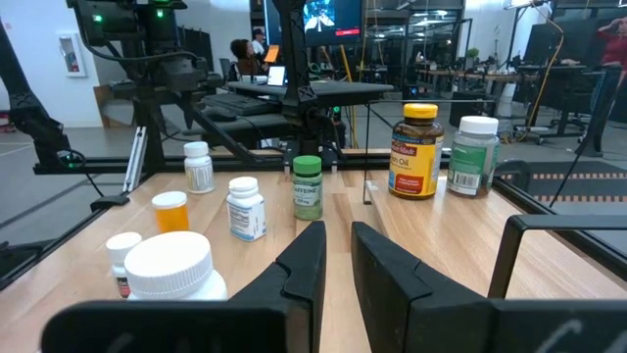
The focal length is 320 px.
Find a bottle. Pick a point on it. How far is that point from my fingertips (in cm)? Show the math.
Where the fingertips would meet: pixel (342, 232), depth ≈ 10.9 cm
Bottle: pixel (416, 131), depth ≈ 44.4 cm
Ahead = object depth − fingertip depth = 44.4 − 10.9 = 33.5 cm
Right of the fingertips ≈ 13.7 cm
Down from the fingertips ≈ -8.3 cm
Total distance = √(ahead² + right² + down²) = √(33.5² + 13.7² + (-8.3)²) = 37.1 cm
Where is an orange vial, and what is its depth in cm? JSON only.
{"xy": [168, 201], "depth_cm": 43.0}
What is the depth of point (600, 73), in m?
3.391
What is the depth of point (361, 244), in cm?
9.0
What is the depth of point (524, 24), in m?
3.915
